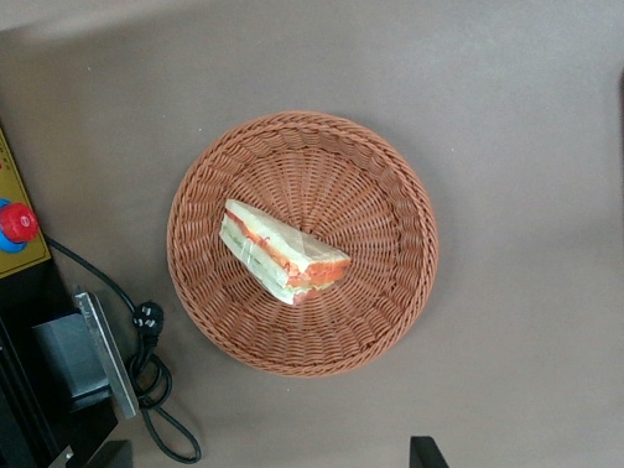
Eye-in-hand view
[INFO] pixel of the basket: [368, 172]
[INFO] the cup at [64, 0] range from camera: Not in this picture.
